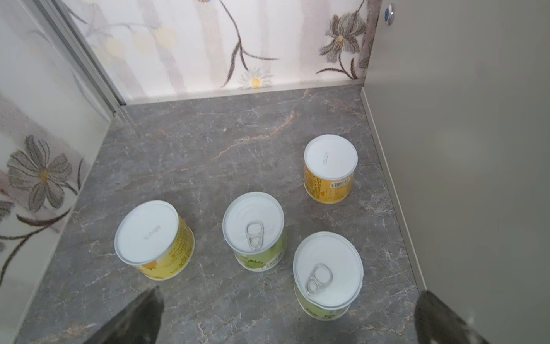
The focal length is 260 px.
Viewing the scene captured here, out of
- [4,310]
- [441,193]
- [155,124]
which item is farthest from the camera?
[155,124]

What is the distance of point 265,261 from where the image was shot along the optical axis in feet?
1.08

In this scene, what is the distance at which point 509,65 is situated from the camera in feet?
0.54

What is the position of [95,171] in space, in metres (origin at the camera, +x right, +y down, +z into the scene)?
(-0.310, -0.003, 0.461)

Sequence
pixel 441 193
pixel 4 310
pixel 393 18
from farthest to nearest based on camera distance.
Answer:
pixel 4 310, pixel 393 18, pixel 441 193

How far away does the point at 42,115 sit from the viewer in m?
0.43

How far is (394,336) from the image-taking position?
0.30 meters

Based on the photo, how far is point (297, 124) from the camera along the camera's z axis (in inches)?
19.15

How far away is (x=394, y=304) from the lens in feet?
1.03

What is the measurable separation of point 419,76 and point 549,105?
6.29 inches

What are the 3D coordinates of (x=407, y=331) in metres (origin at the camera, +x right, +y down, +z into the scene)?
(0.151, 0.167, 0.300)

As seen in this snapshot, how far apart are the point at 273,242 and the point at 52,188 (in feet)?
1.28

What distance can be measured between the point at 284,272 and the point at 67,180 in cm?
41.2

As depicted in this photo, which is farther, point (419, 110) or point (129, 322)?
point (419, 110)

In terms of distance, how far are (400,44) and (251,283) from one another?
351mm

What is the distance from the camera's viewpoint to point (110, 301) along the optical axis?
0.34 metres

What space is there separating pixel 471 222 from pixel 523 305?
0.206 ft

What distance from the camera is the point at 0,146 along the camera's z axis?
366mm

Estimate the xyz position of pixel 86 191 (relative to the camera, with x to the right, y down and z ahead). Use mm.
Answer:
(-308, 28, 440)

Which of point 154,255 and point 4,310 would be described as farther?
point 4,310

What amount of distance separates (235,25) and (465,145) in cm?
43.0

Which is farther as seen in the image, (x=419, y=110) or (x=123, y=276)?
(x=123, y=276)

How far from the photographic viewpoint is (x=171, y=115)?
1.727ft
